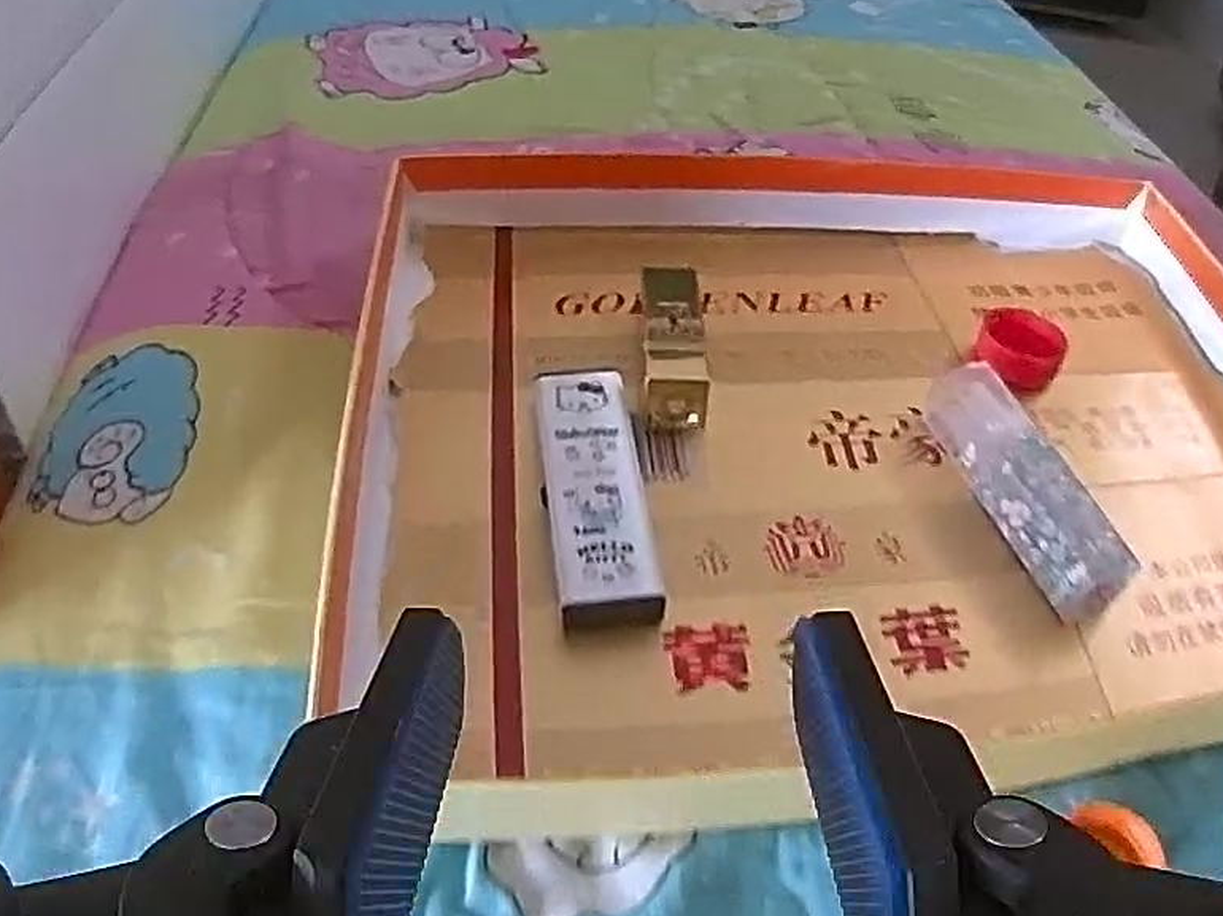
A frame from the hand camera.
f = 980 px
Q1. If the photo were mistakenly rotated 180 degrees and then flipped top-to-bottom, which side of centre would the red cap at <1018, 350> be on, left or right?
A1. left

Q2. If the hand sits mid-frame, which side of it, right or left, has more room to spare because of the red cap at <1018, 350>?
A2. left

